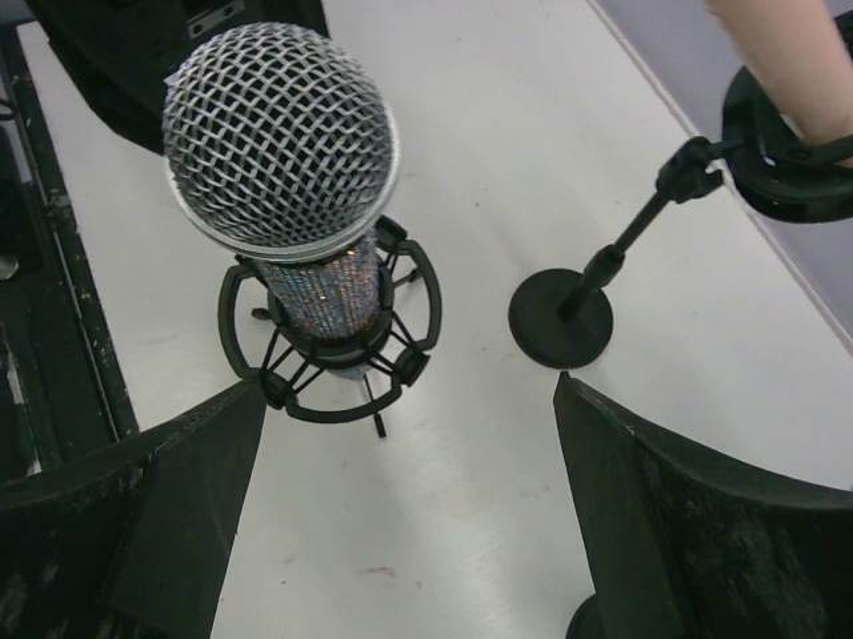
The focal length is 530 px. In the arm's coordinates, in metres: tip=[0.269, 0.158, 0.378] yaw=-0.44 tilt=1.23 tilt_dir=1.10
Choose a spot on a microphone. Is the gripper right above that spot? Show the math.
Microphone: at (283, 140)
Going straight down, the gripper lands at: (392, 481)
Error right in the image ≈ -0.028 m
Error up in the image ≈ 0.036 m
Image right, in the arm's axes = (cos(yaw), sin(yaw)) = (cos(-0.44), sin(-0.44)) = (0.905, -0.426)
Image up, in the arm's axes = (-sin(yaw), cos(yaw)) = (0.426, 0.905)
Move = error right * image right + error up * image up = -0.028 * (0.905, -0.426) + 0.036 * (0.426, 0.905) = (-0.010, 0.045) m
New position = tip + move = (0.269, 0.158) + (-0.010, 0.045) = (0.259, 0.203) m
Length of the move = sqrt((-0.010)^2 + 0.045^2) = 0.046 m
Lined up (within 0.02 m)? 0.046 >= 0.02, so no
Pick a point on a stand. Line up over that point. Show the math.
Stand: at (561, 313)
Going straight down, the gripper lands at: (392, 481)
Error right in the image ≈ 0.170 m
Error up in the image ≈ 0.163 m
Image right, in the arm's axes = (cos(yaw), sin(yaw)) = (cos(-0.44), sin(-0.44)) = (0.905, -0.426)
Image up, in the arm's axes = (-sin(yaw), cos(yaw)) = (0.426, 0.905)
Move = error right * image right + error up * image up = 0.170 * (0.905, -0.426) + 0.163 * (0.426, 0.905) = (0.223, 0.075) m
New position = tip + move = (0.269, 0.158) + (0.223, 0.075) = (0.492, 0.233) m
Length of the move = sqrt(0.223^2 + 0.075^2) = 0.235 m
Lined up before moving (within 0.02 m)? 0.235 >= 0.02, so no
